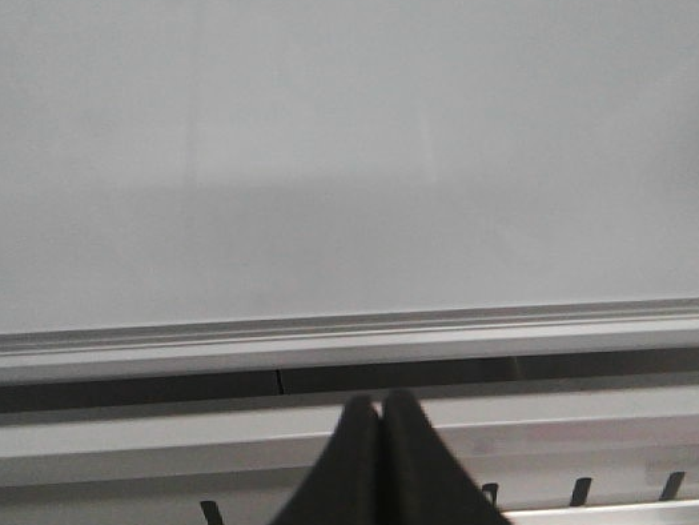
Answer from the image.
Q1. Which is nearer to the camera, would you say: pixel [257, 511] or the whiteboard @ [378, 133]?
A1. It's the whiteboard @ [378, 133].

Q2. Estimate the distance between the camera and pixel [217, 193]. (Unit: cm) Round it.
A2. Maybe 24 centimeters.

Q3. Check: pixel [430, 305] nearer than 19 centimeters to camera? Yes or no?
A3. No.

Q4. What distance separates pixel [651, 393] from the camera? (Unit: cm) Round it.
A4. Maybe 24 centimeters.

